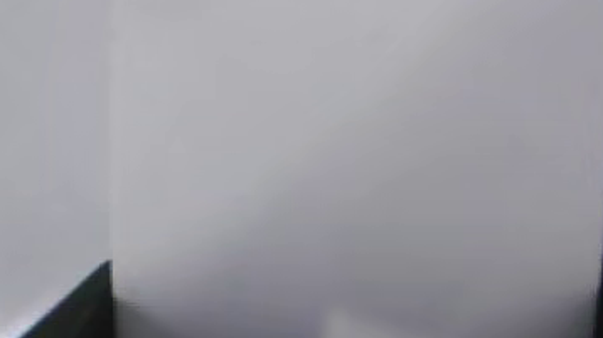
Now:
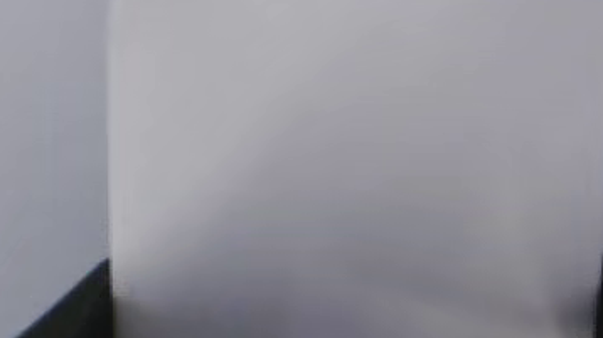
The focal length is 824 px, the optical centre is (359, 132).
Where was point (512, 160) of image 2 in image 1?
out of view
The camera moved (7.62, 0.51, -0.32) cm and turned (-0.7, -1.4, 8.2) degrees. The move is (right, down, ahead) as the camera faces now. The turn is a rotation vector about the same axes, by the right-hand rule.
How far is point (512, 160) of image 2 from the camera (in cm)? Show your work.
Match in image 1: out of view, so can't triangulate
Estimated depth ≈ 9.6 cm
